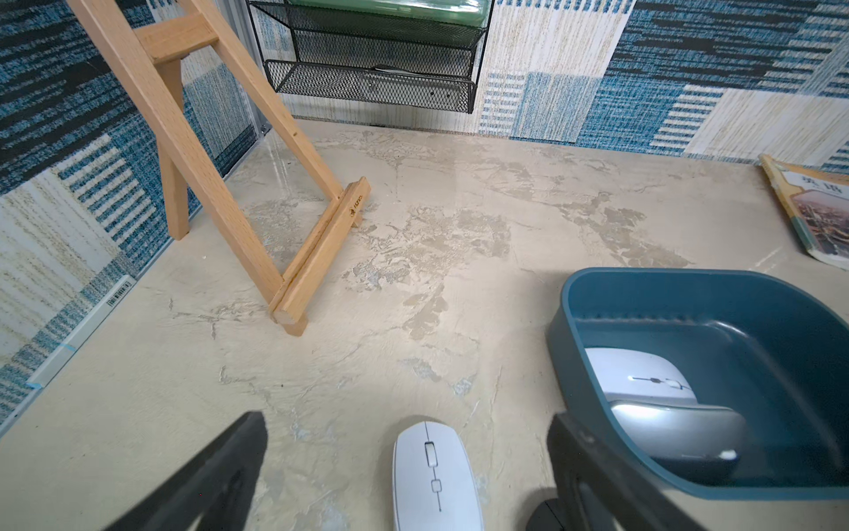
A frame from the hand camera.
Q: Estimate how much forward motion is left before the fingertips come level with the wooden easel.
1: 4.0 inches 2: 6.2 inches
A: 2
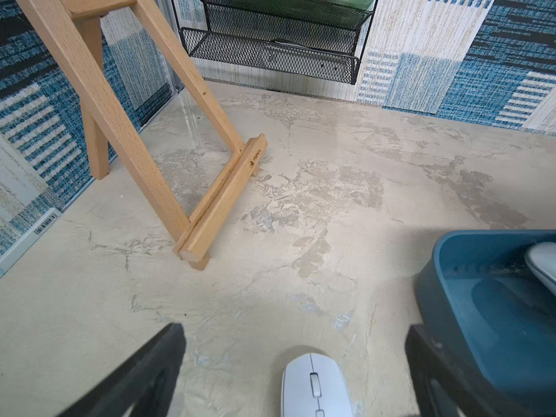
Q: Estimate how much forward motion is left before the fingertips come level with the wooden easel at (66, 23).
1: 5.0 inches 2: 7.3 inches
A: 1
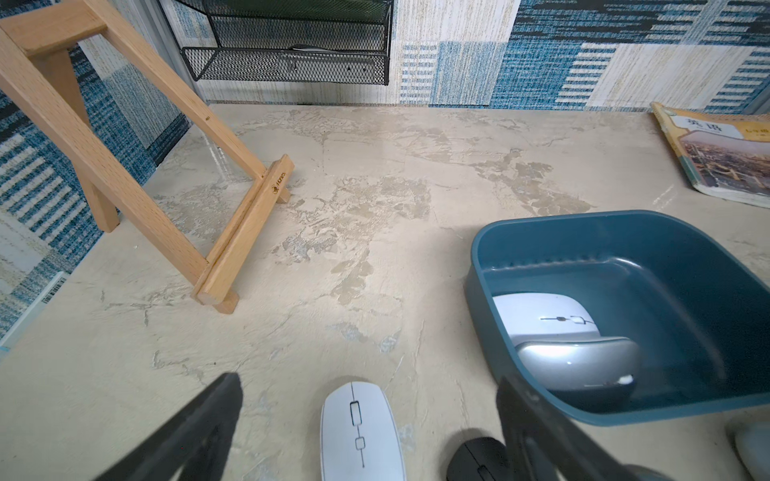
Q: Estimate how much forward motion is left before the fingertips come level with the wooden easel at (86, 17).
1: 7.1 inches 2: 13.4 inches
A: 1
